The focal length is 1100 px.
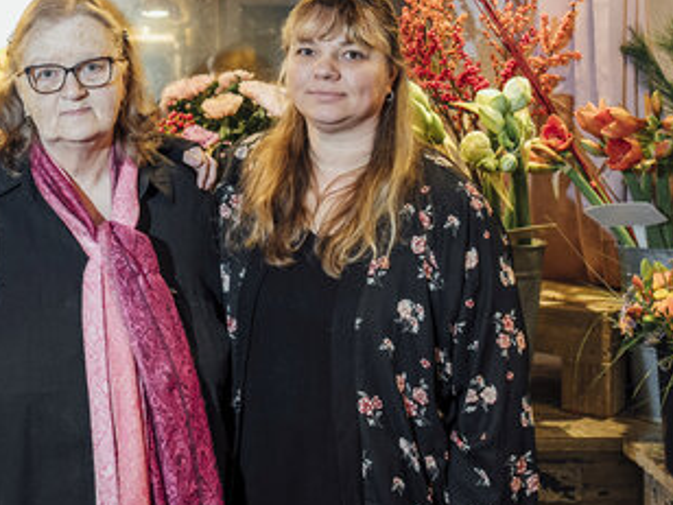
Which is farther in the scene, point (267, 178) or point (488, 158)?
point (488, 158)

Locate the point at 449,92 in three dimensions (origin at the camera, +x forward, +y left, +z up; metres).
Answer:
(2.19, -0.22, 0.32)

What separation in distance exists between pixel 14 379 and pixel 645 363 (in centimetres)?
131

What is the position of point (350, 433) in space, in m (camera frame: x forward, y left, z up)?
(1.56, -0.02, -0.25)

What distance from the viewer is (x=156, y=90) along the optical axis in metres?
3.92

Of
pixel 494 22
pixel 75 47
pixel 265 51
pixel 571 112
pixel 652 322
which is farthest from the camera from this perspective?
pixel 265 51

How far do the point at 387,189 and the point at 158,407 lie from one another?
449 mm

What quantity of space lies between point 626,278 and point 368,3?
2.62 ft

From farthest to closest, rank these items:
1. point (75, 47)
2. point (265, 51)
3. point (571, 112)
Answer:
point (265, 51), point (571, 112), point (75, 47)

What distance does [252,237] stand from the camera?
162cm

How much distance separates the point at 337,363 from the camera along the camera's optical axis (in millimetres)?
1559

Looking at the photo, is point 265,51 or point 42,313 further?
point 265,51

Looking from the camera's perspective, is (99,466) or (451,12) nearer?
(99,466)

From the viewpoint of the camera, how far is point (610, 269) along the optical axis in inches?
117

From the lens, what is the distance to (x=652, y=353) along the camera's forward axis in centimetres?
219

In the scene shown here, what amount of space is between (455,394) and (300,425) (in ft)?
0.74

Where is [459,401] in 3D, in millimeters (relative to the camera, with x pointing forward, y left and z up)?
(1601, -173, -209)

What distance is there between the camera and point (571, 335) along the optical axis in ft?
7.74

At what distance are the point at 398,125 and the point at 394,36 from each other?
132mm

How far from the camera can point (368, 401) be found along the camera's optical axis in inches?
61.2

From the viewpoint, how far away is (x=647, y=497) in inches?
85.4

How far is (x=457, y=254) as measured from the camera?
5.16 feet

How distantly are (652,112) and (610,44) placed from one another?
1.07 meters
